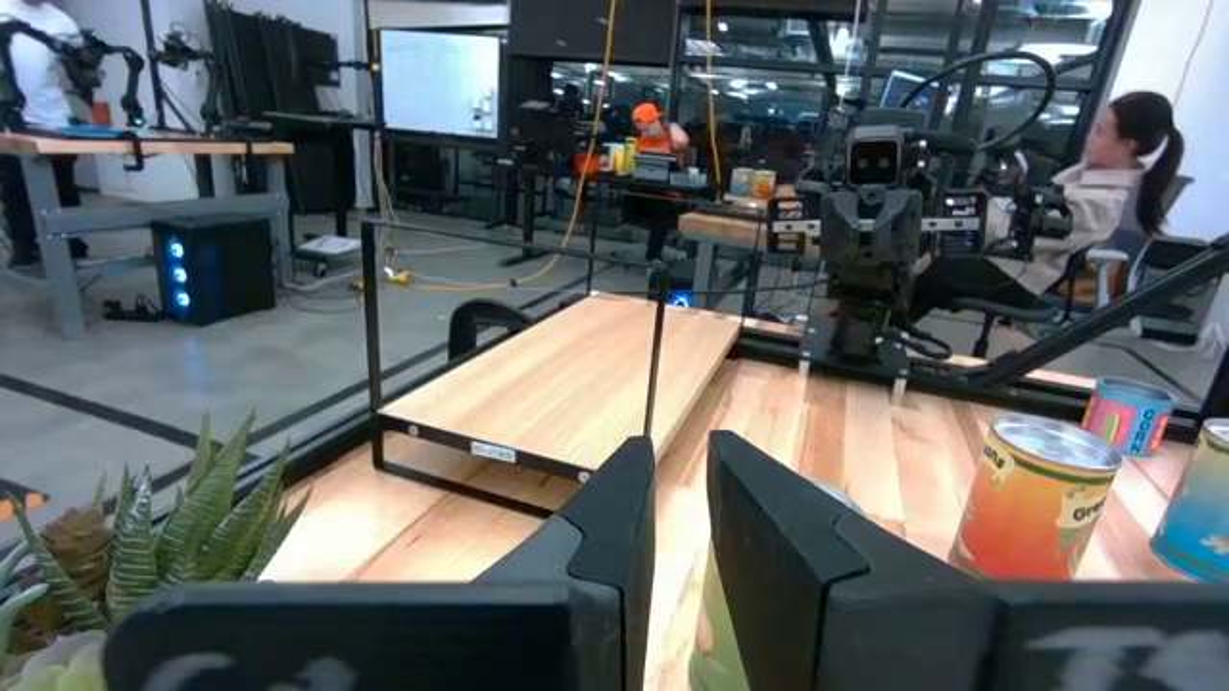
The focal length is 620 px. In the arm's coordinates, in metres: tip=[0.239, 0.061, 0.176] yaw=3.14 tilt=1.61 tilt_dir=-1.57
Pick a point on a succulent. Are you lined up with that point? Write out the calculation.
Succulent: pixel (104, 567)
Where the gripper would land if lowered straight down: below the image
Error right in the image ≈ -0.174 m
Error up in the image ≈ 0.076 m
Image right, in the arm's axes = (cos(yaw), sin(yaw)) = (cos(3.14), sin(3.14)) = (-1.000, 0.002)
Image up, in the arm's axes = (-sin(yaw), cos(yaw)) = (-0.002, -1.000)
Move = error right × image right + error up × image up = -0.174 × (-1.000, 0.002) + 0.076 × (-0.002, -1.000) = (0.174, -0.076) m
New position = tip + move = (0.239, 0.061) + (0.174, -0.076) = (0.413, -0.015) m
Length of the move = √(0.174² + (-0.076)²) = 0.190 m
Lined up (within 0.02 m)? 0.190 ≥ 0.02, so no
